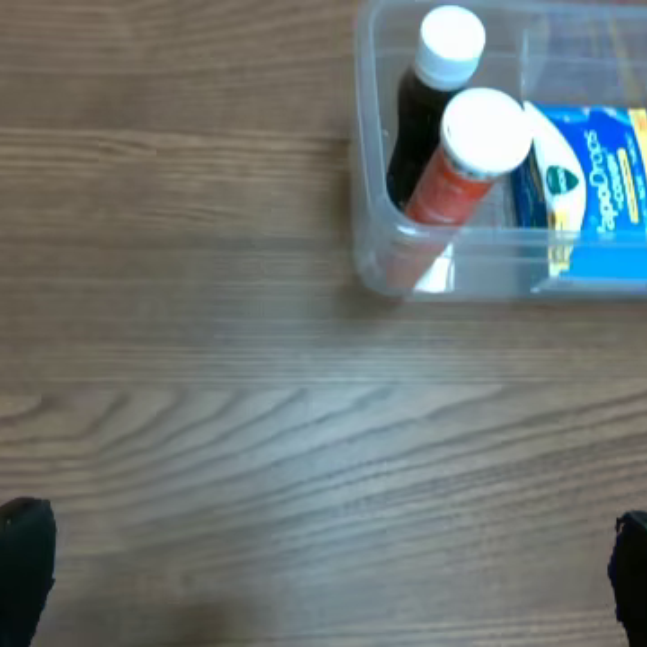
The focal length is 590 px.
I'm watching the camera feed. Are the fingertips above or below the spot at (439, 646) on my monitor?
above
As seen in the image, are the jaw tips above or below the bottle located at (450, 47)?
below
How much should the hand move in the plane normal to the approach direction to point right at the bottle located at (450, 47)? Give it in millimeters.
52 mm to the right; 69 mm up
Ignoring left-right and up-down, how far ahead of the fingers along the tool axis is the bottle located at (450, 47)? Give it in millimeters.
approx. 208 mm
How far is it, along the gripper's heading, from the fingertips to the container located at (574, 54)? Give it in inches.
approx. 10.9 in
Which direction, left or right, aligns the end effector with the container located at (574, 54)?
right
